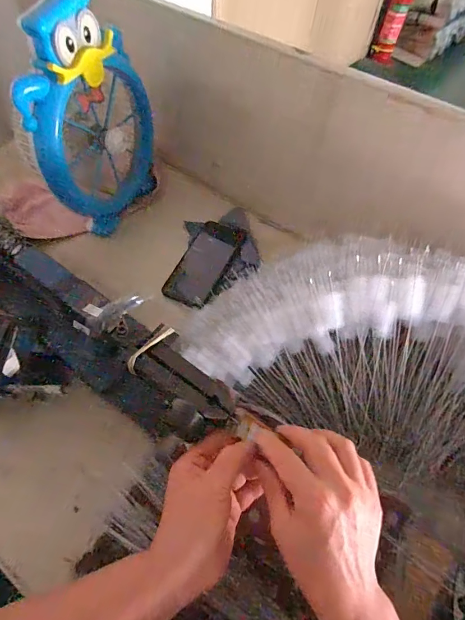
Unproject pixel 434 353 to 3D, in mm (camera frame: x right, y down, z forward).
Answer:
(225, 49, 413)

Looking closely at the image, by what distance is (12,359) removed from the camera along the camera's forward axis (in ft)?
1.414

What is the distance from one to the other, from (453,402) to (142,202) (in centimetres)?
58.6

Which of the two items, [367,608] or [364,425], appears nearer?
[367,608]

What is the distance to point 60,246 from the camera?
1.993 ft

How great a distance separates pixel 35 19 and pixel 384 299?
50.0 cm

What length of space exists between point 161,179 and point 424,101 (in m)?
0.447

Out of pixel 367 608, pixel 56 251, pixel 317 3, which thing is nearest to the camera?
pixel 367 608

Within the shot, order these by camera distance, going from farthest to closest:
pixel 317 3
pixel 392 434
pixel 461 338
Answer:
pixel 317 3, pixel 392 434, pixel 461 338

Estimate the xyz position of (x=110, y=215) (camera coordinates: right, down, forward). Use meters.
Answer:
(-0.214, -0.165, 0.659)

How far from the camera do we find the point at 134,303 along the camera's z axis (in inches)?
15.74

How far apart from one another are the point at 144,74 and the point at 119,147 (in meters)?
0.185

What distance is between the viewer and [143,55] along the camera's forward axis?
0.648m

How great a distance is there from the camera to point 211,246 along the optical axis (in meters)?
0.669

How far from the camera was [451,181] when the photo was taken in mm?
478

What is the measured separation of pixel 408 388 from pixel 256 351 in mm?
182

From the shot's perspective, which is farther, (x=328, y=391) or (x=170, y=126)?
(x=170, y=126)

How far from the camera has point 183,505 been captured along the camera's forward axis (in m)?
0.292

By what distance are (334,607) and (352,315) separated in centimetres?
25.3

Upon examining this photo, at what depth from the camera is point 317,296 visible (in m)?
0.390

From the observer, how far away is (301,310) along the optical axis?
398mm

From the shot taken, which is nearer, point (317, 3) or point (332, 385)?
point (332, 385)

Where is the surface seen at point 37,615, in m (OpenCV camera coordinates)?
(-0.143, 0.226, 0.268)
